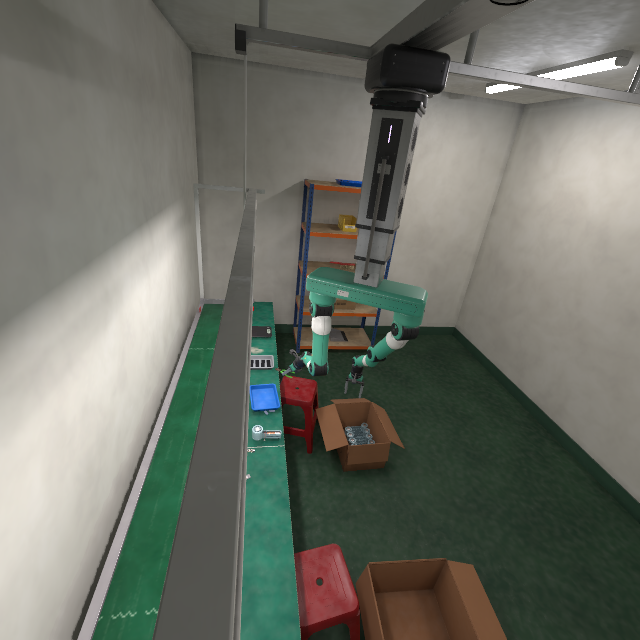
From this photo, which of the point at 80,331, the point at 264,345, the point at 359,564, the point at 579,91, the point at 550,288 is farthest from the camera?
the point at 550,288

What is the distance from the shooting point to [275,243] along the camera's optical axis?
3.736m

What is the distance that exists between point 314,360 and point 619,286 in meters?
2.462

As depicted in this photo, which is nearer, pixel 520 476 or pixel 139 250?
pixel 139 250

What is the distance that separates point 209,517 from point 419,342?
4.279 metres

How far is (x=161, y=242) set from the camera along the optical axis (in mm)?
2099

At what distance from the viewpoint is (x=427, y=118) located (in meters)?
3.401

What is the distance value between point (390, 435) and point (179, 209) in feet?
7.572

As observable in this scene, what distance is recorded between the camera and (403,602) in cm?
180.7

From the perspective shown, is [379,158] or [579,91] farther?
[579,91]

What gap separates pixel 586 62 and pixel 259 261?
117.40 inches

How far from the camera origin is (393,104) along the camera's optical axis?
1.137m

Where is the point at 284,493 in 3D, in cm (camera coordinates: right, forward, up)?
(-15.4, 147.9, -75.0)

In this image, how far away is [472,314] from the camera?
13.994 feet

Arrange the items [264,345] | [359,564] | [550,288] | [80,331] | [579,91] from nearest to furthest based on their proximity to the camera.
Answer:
[80,331] → [579,91] → [359,564] → [264,345] → [550,288]

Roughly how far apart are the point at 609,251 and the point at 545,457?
1.716 meters

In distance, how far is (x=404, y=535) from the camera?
213.2 cm

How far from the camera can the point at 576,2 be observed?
1.337m

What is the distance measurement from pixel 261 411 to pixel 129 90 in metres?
1.674

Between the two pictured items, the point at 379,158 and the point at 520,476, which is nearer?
the point at 379,158

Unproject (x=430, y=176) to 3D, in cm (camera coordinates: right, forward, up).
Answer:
(118.4, 366.5, 153.8)

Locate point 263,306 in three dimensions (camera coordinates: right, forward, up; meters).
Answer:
(-0.517, 3.129, 0.124)

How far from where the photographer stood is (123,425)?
1.543 m
